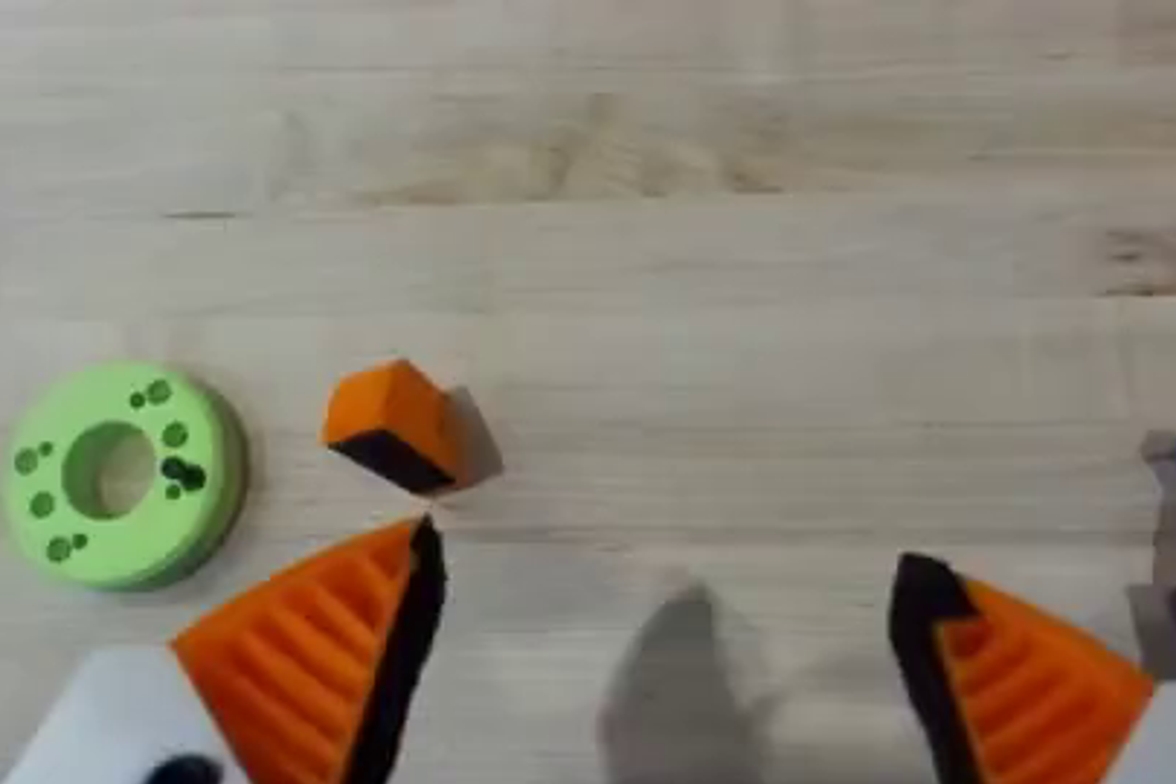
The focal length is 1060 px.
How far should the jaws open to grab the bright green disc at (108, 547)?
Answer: About 9.1 cm across.
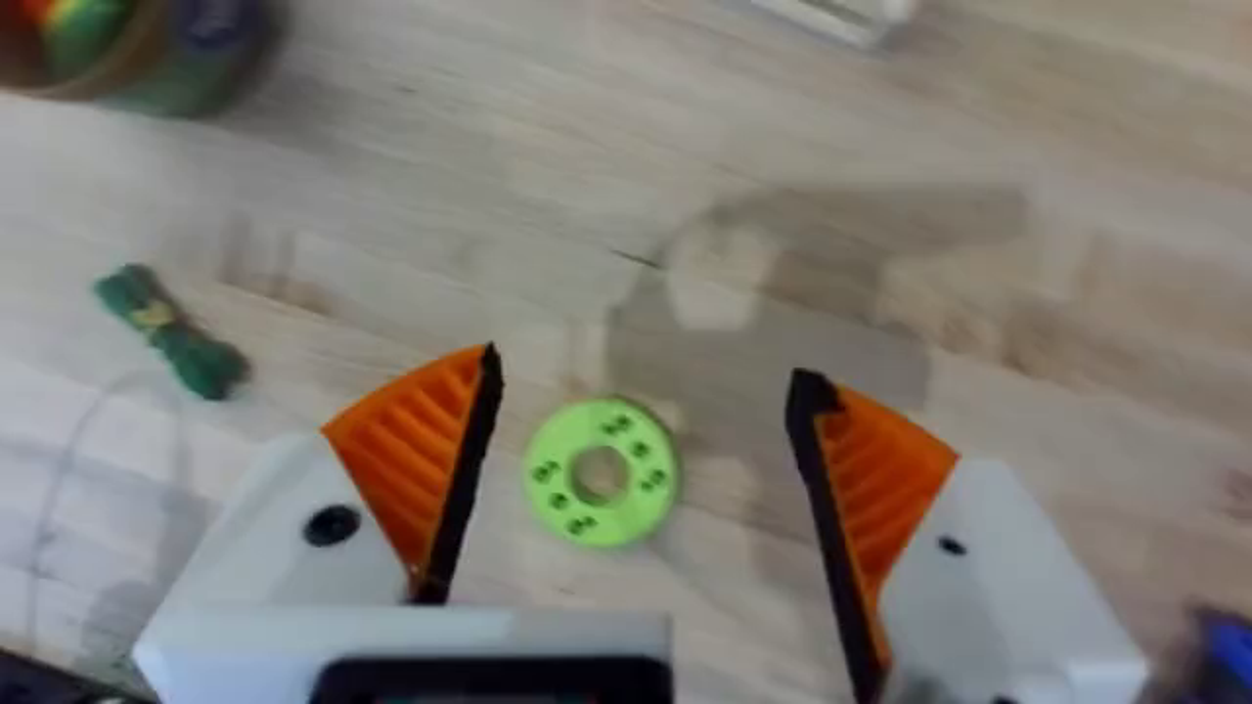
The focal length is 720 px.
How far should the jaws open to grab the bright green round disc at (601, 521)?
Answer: About 9.0 cm across.
